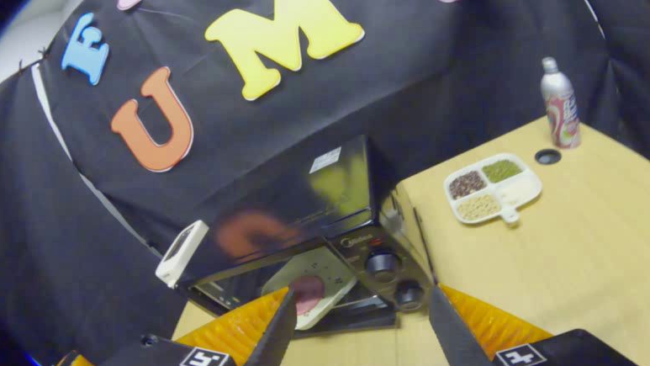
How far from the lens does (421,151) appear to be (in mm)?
638

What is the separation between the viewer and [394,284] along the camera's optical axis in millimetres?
265

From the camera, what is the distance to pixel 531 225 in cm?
30.0

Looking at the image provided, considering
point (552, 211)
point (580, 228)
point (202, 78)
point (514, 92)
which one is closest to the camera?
point (580, 228)

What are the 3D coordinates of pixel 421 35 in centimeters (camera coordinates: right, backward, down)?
(20.7, -49.5, -38.4)

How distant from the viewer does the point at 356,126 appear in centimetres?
63.3

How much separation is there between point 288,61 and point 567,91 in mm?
594

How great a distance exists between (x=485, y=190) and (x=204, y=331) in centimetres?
45.7

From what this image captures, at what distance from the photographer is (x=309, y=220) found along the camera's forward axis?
0.27 meters

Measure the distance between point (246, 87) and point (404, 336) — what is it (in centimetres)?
67.7

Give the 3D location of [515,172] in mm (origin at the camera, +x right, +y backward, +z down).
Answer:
(332, -386, -22)

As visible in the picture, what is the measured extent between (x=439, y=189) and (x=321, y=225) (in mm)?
345

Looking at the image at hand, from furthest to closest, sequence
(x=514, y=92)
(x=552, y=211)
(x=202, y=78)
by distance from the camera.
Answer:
(x=202, y=78) > (x=514, y=92) > (x=552, y=211)

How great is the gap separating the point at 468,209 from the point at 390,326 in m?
0.24

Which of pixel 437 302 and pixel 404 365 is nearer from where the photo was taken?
pixel 437 302

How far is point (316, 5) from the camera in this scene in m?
0.50

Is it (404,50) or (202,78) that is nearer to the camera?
(404,50)

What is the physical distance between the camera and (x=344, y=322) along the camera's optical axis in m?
0.32

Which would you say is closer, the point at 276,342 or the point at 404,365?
the point at 276,342

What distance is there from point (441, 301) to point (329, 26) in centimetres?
63.2

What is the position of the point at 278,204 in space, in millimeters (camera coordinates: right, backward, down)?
(-63, -362, 32)

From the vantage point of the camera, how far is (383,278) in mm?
242

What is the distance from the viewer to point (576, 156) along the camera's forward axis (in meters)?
0.33
